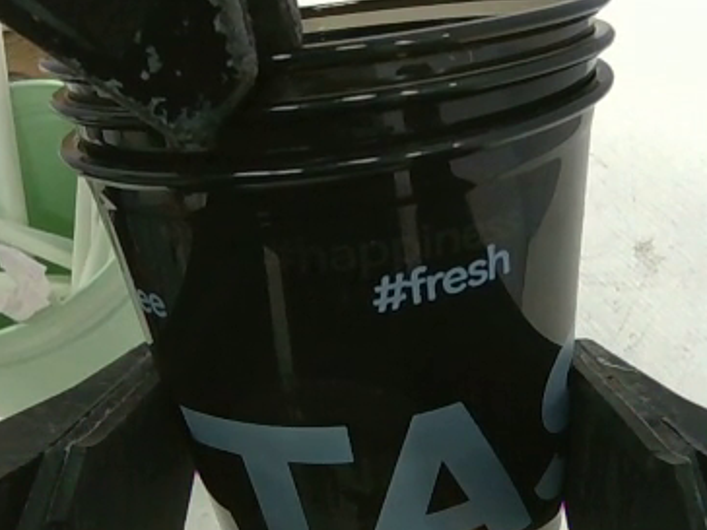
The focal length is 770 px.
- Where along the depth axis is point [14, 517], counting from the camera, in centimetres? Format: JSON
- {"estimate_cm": 8}
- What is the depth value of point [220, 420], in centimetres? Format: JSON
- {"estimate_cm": 11}
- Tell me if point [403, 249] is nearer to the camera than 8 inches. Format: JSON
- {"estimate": true}
